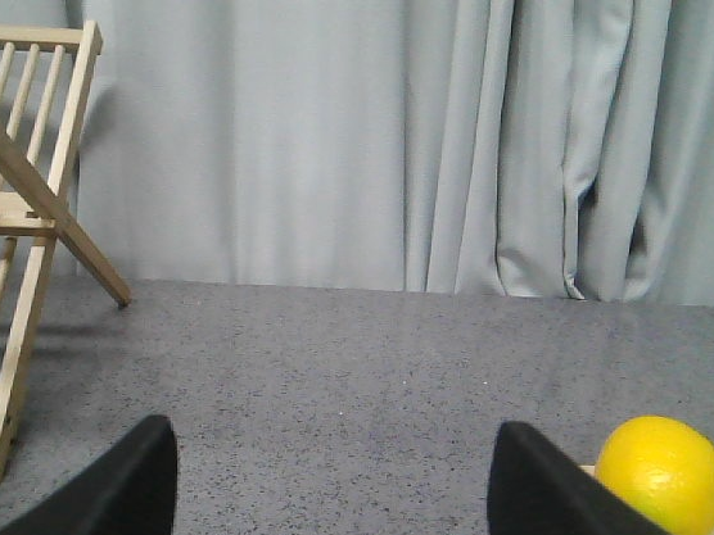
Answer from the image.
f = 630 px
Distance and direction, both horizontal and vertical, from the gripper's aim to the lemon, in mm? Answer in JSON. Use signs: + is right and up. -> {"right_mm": 175, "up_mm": -140}
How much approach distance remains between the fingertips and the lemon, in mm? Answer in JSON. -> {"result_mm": 185}
